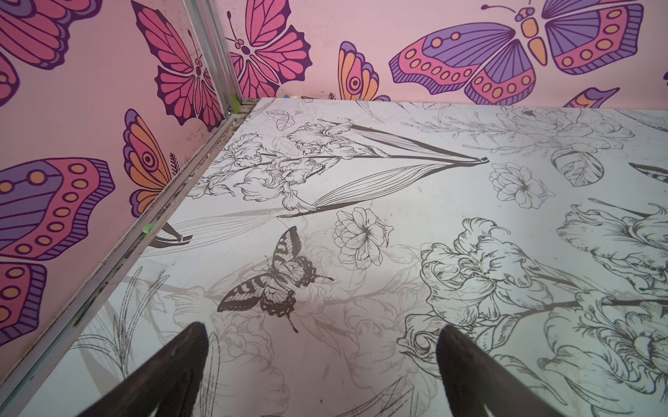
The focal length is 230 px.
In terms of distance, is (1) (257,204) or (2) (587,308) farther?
(1) (257,204)

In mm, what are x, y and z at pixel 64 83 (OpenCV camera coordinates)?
(-249, -111, 225)

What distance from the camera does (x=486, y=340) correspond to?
6.24 inches

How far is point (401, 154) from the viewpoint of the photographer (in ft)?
0.957

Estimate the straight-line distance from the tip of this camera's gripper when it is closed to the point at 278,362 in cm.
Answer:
8.6

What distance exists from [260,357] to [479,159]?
0.974 feet

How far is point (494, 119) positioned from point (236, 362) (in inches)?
15.90

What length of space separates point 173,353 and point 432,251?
193 millimetres

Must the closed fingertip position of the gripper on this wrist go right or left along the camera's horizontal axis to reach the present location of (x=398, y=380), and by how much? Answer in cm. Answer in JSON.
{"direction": "right", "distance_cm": 4.8}

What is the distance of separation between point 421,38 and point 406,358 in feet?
1.278

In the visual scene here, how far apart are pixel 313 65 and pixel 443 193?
301 mm

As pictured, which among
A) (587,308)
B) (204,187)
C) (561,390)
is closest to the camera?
(561,390)

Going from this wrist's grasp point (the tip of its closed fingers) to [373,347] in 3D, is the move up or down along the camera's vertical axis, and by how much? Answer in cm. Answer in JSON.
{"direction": "down", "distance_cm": 4.1}

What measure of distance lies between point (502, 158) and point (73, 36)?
18.46 inches

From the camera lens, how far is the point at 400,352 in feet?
0.517

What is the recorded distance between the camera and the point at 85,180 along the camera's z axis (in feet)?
0.815

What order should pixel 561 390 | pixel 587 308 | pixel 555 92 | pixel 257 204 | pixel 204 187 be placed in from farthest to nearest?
pixel 555 92 > pixel 204 187 > pixel 257 204 > pixel 587 308 > pixel 561 390

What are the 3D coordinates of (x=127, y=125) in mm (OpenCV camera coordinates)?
(-238, -91, 286)

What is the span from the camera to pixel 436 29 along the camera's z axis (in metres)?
0.336

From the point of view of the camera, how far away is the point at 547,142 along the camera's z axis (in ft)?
0.940

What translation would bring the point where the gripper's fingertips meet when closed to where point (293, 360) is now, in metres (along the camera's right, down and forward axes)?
(-0.019, 0.049, 0.063)

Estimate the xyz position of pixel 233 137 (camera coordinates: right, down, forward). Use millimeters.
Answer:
(-129, -92, 344)

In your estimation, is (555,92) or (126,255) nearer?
(126,255)

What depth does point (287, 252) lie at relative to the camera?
8.39 inches

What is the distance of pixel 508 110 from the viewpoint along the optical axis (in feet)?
1.109

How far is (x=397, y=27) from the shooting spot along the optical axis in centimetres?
34.5
